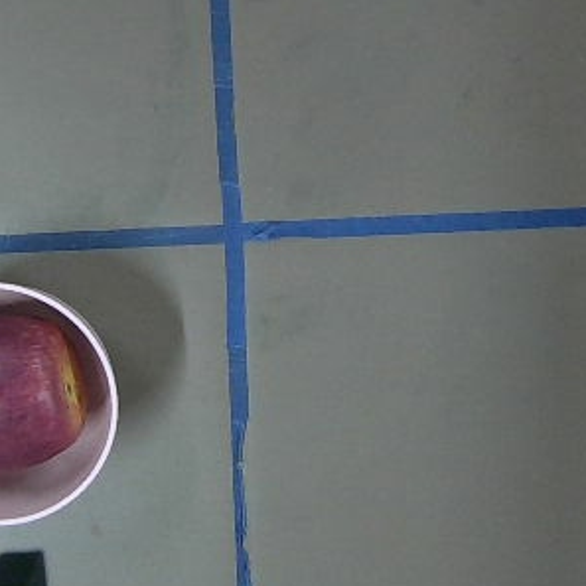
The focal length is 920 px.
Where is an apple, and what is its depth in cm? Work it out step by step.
Pixel: (0, 383)
Endpoints: (2, 314), (2, 470)
Span in pixels = 470 - 314 = 156 px
Physical span ≈ 7.4 cm
Depth = focal length * physical span / span in pixels = 920 * 7.4 / 156 = 43.6 cm
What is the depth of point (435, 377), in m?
0.489
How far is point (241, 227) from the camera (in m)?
0.480
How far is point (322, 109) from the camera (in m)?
0.471
